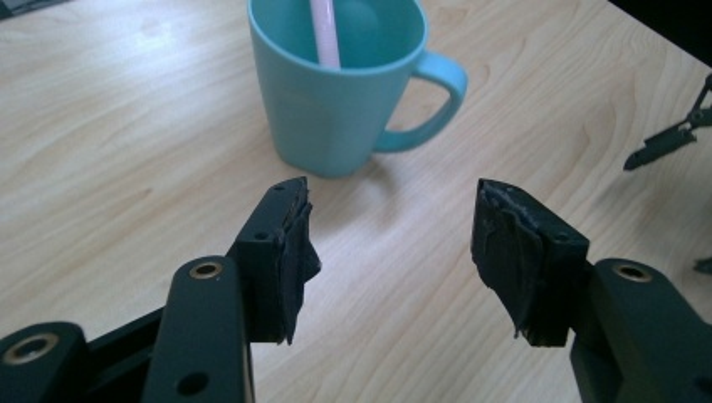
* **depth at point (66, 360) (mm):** 53
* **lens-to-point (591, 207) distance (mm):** 271
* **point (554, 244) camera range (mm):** 71
